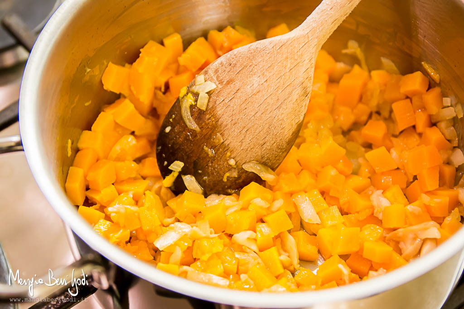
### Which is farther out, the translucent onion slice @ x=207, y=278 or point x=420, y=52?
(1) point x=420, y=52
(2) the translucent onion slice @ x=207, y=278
(1) point x=420, y=52

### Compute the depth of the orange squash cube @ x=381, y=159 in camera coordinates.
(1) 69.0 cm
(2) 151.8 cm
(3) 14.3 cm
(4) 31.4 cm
(4) 31.4 cm

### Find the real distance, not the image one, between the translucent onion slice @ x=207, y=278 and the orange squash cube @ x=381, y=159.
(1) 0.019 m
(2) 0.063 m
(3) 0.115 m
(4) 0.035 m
(3) 0.115 m

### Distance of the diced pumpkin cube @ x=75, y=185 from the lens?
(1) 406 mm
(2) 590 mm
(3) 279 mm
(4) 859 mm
(3) 279 mm

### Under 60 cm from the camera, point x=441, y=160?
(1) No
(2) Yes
(2) Yes

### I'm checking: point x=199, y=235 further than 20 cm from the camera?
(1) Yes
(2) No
(1) Yes

